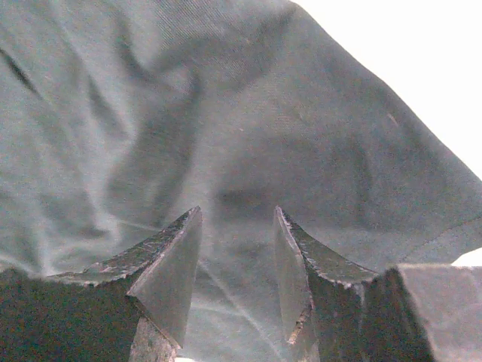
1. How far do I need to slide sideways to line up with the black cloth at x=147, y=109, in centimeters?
4.6 centimeters left
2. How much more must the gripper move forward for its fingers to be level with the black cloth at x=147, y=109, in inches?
Approx. 1.7 inches
